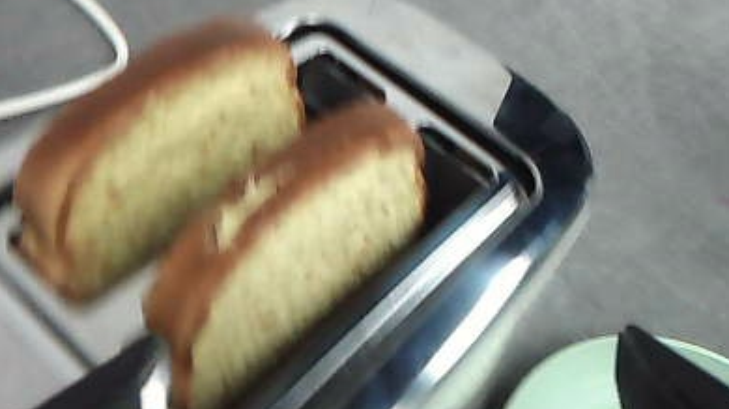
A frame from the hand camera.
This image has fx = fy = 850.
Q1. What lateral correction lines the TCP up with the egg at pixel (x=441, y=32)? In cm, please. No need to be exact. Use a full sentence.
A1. This image doesn't seem to have an egg in it.

Q2. Find any bread. Give the pixel, then the depth in cm.
A2. (x=292, y=245), 24cm

